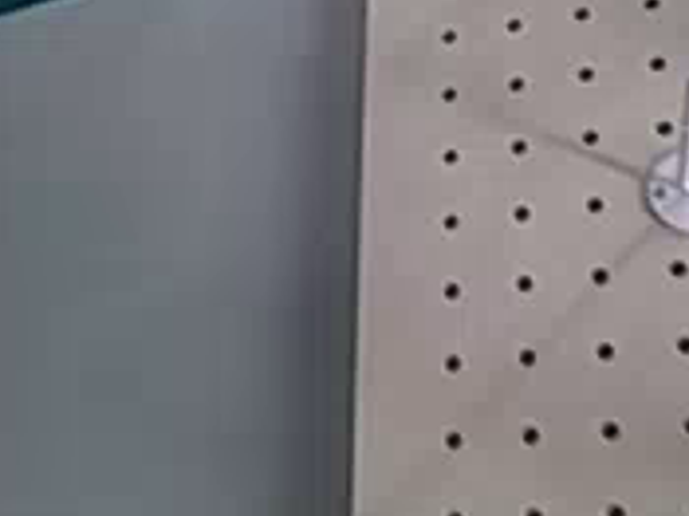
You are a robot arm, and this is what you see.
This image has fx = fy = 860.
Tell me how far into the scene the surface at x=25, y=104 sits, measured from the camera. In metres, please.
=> approx. 0.504 metres
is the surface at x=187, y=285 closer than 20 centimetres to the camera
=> no
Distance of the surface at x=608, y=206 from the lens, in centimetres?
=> approx. 31.8 centimetres
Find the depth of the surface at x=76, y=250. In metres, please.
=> approx. 0.457 metres
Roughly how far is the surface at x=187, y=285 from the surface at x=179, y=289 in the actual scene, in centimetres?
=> approx. 0.4 centimetres
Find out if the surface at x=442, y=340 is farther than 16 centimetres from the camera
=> yes
